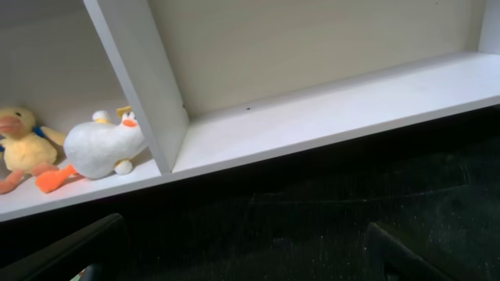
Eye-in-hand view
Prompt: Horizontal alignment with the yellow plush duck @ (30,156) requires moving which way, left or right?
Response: left

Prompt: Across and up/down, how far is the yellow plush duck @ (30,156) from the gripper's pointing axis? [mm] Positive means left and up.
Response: +344, -131

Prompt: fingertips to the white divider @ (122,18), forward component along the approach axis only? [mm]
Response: 234

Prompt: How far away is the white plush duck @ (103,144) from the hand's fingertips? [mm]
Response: 290

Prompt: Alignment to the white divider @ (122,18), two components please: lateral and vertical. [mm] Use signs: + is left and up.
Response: +143, +62

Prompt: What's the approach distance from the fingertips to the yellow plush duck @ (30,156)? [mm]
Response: 257

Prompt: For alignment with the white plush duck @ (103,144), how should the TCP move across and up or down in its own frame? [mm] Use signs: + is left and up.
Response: +188, -80

